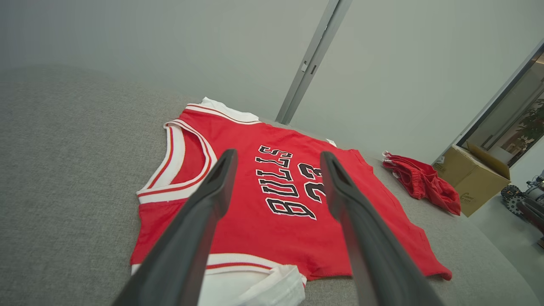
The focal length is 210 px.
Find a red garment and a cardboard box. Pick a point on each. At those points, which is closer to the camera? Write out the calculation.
Red garment: pixel (416, 173), depth: about 43.3 cm
Cardboard box: pixel (474, 172), depth: about 96.8 cm
Depths: 43.3 < 96.8
Answer: red garment
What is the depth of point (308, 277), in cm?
20.7
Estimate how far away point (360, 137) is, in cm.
93.0
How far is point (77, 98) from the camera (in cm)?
28.0
